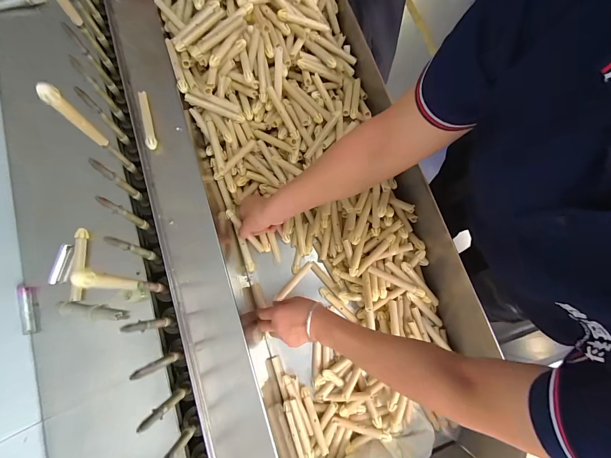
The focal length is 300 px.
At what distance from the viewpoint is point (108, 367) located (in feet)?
2.041

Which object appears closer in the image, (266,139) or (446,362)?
(446,362)

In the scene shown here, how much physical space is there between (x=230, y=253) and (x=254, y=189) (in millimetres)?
145

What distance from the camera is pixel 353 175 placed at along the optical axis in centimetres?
41.5

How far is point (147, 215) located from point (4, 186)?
0.486m

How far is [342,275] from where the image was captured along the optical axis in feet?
2.024

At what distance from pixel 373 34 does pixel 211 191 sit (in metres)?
0.594

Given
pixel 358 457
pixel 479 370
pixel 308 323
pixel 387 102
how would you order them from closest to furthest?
1. pixel 479 370
2. pixel 308 323
3. pixel 358 457
4. pixel 387 102

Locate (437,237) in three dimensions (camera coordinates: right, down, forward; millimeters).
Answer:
(261, 18, 597)

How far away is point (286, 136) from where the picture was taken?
60.9cm

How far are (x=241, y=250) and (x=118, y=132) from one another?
303 millimetres

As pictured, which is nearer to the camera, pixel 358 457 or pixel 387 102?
pixel 358 457

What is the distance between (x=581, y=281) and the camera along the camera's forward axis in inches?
8.54

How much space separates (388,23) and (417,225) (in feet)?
1.811

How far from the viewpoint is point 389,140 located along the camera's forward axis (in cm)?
36.4

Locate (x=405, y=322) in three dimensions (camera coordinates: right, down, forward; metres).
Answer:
(0.195, 0.183, 0.593)

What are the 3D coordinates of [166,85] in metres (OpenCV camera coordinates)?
(-0.429, -0.443, 0.936)

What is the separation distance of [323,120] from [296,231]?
0.771 ft

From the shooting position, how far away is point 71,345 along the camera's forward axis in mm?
609

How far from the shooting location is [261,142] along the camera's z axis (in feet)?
2.022

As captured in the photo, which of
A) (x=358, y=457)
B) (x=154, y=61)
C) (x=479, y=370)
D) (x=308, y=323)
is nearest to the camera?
(x=479, y=370)

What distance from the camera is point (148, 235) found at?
496mm

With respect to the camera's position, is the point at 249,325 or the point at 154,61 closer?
the point at 249,325
